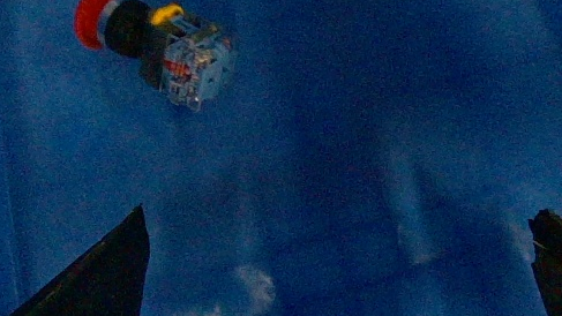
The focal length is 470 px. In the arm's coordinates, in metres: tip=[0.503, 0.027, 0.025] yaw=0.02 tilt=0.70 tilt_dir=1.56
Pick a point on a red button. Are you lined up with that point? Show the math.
Red button: pixel (154, 45)
Spot straight below the gripper: (314, 225)
Offset right in the picture ≈ -0.065 m
Offset up in the picture ≈ 0.076 m
Picture right, in the arm's axes = (cos(yaw), sin(yaw)) = (cos(0.02), sin(0.02)) = (1.000, 0.020)
Picture up, in the arm's axes = (-sin(yaw), cos(yaw)) = (-0.020, 1.000)
Move = offset right × picture right + offset up × picture up = -0.065 × (1.000, 0.020) + 0.076 × (-0.020, 1.000) = (-0.067, 0.075) m
New position = tip + move = (0.503, 0.027) + (-0.067, 0.075) = (0.436, 0.102) m
Distance to move = √((-0.067)² + 0.075²) = 0.101 m
Lined up (within 0.02 m)? 0.101 ≥ 0.02, so no
